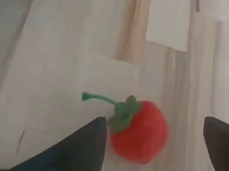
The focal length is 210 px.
How far do I need to slide sideways to line up with the small red strawberry at (x=140, y=131), in m?
left: 0.010 m
Depth estimate for the small red strawberry at (x=140, y=131), please. I need it in m.
0.131 m
